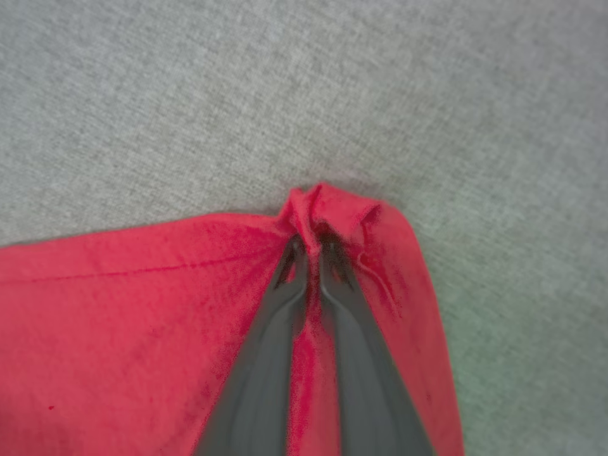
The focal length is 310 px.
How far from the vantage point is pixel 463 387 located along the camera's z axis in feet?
0.292

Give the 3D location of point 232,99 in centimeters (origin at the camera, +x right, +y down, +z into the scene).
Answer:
(-1.9, -3.5, 8.3)

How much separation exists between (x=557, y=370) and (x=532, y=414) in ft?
0.055

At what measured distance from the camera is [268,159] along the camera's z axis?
3.41 inches

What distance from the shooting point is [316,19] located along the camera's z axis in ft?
0.246

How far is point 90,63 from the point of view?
0.283 ft

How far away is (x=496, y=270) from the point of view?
8.1 cm

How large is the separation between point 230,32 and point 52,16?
53mm

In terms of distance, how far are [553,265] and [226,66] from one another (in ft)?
0.337

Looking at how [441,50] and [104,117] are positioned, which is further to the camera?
[104,117]

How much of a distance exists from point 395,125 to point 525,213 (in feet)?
0.135

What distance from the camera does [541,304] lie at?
0.271ft

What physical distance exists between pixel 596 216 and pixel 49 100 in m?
0.159

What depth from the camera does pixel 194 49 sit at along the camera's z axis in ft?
0.268

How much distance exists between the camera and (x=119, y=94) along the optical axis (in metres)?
0.088

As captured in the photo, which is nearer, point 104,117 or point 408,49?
point 408,49

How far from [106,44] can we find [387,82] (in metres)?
0.078

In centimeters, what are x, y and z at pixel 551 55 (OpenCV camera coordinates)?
(5.9, -4.1, 6.9)

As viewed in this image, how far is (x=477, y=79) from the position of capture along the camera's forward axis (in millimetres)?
70

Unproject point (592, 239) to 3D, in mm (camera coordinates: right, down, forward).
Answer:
(77, 3, 78)
